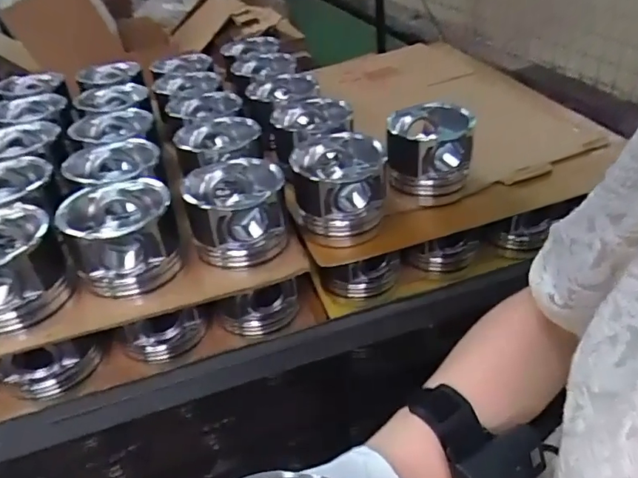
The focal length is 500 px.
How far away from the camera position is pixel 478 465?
1.058ft

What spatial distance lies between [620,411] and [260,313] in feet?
1.450

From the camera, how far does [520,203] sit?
662 millimetres

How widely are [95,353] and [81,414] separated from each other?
0.092 metres

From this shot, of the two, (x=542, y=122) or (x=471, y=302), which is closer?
(x=471, y=302)

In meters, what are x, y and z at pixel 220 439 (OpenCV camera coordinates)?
(-0.149, 0.303, 0.751)

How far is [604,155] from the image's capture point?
0.706m

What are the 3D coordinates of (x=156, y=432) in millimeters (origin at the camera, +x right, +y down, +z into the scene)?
(-234, 280, 723)

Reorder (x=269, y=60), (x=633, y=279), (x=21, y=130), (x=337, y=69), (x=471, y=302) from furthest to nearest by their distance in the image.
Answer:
(x=337, y=69)
(x=269, y=60)
(x=21, y=130)
(x=471, y=302)
(x=633, y=279)

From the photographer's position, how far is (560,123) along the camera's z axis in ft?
2.544

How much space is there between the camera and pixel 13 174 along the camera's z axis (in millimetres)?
647

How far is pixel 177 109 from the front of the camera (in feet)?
2.689

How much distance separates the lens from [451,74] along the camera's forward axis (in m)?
0.994

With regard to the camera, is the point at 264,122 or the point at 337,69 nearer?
the point at 264,122

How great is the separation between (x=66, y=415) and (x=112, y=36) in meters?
2.255

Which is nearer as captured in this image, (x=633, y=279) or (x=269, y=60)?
(x=633, y=279)

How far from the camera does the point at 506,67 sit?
261.6 cm

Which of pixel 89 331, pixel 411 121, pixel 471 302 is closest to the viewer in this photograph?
pixel 89 331

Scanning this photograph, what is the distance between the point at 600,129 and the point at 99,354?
30.11 inches

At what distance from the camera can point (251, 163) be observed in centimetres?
61.2

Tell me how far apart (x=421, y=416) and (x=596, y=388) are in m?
0.132

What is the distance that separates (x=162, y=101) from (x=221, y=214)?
1.320 ft

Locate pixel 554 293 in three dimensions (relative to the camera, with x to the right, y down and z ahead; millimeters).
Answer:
(170, 39, 356)
